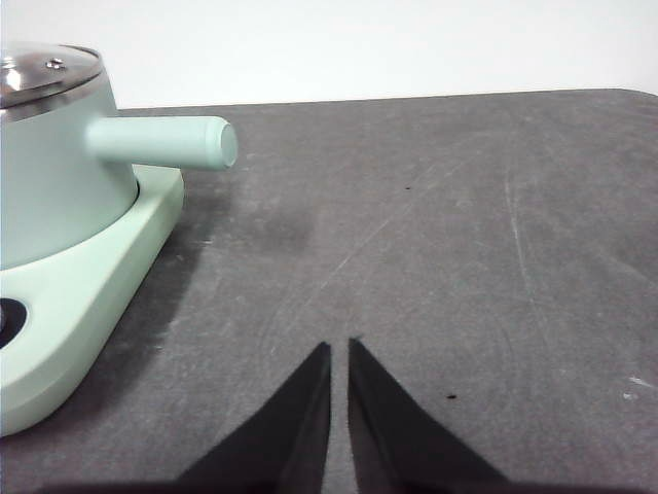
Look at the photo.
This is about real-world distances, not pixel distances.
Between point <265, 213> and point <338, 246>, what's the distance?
I get 0.087 metres.

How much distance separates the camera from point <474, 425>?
Its depth is about 0.236 metres.

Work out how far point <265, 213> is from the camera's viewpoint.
Somewhere near 0.422 metres.

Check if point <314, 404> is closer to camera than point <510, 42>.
yep

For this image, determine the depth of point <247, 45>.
0.656 metres.

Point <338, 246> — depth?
It's 0.375 metres away.

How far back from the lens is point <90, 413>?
I'd say 0.248 metres.

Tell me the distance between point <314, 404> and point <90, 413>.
It's about 0.213 metres.

